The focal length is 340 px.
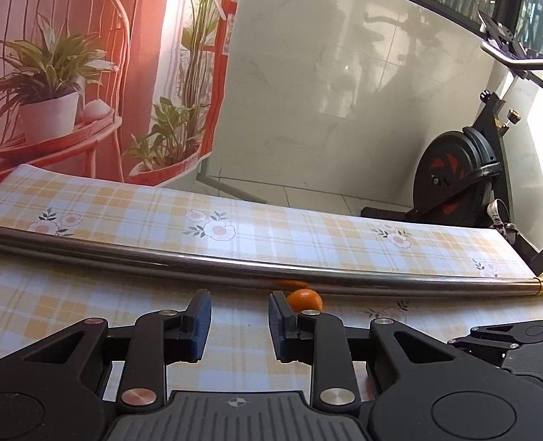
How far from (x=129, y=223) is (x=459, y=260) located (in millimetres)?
484

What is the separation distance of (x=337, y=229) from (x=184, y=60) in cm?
67.8

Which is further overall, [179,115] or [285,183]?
[285,183]

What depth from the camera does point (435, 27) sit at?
1.20 meters

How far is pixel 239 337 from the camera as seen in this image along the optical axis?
28.3 cm

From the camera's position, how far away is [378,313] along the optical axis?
347 millimetres

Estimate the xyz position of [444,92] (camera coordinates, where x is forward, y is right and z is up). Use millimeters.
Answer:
(1373, 837, 597)

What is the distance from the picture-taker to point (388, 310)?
0.35 m

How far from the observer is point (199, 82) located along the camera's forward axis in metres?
0.96

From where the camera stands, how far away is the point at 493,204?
0.81 m

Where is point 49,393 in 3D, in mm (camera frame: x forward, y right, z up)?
(52, -45, -36)

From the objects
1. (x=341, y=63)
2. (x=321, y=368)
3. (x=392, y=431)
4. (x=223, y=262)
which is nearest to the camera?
(x=392, y=431)

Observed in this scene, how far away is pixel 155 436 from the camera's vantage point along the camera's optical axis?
0.05 metres

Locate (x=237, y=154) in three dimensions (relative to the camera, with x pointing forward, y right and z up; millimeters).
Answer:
(1402, -139, 280)

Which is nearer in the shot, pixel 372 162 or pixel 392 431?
pixel 392 431

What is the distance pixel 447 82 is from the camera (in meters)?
1.34

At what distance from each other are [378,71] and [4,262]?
1.44 metres

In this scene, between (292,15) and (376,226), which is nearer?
(376,226)

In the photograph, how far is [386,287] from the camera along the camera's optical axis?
0.36 meters

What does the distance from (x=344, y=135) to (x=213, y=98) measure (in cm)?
63.8

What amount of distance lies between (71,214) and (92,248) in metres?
0.10

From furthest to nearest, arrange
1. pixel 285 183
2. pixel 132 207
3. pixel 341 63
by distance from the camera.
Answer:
pixel 285 183 → pixel 341 63 → pixel 132 207

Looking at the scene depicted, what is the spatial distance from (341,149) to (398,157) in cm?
30.7
